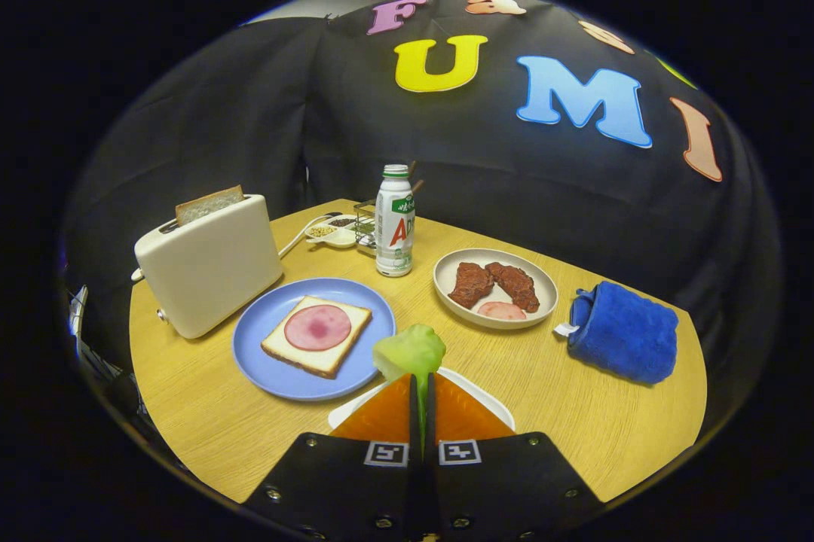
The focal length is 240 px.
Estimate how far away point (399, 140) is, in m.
0.621
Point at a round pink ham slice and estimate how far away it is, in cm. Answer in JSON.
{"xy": [317, 327], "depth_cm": 26.3}
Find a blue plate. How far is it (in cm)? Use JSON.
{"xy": [263, 369], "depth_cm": 21.2}
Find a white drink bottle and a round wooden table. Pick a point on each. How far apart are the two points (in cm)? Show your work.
White drink bottle: pixel (394, 221), depth ≈ 36.2 cm
Round wooden table: pixel (580, 406), depth ≈ 18.8 cm
Difference across the image ≈ 34.8 cm
Depth difference = 36.2 - 18.8 = 17.4 cm
Distance = √(difference across the image² + depth difference²) = √(34.8² + 17.4²) = 38.9 cm
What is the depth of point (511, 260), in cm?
43.8
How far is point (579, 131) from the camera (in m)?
0.370
